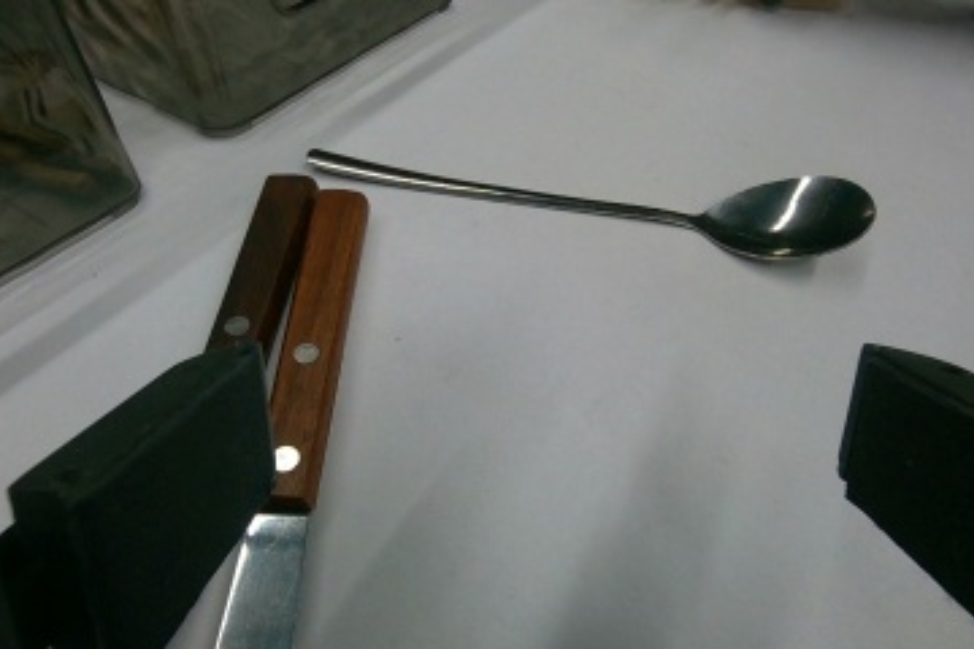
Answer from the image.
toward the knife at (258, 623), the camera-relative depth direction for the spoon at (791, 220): closer
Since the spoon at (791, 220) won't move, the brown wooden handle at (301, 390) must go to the right in the image to meet it.
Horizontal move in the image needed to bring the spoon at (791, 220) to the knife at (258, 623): left.
